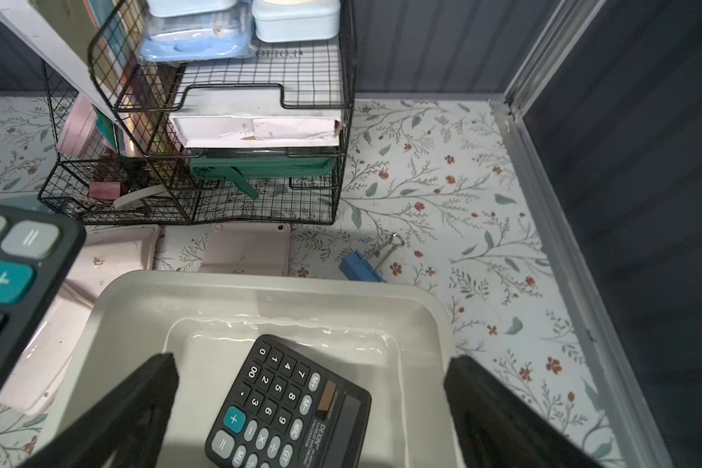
Should the robot shift its gripper right or left to close the space between the gripper and the calculator at column 293, row 417?
Options: right | left
left
Would the blue binder clip at column 356, row 267 need to travel left to come in line with the gripper, which stays still?
Options: Yes | No
Yes
If the robot picked up the calculator at column 293, row 417, which way would it have to carry it in the image to reach the blue binder clip at column 356, row 267, down or up?
Options: up | down
up
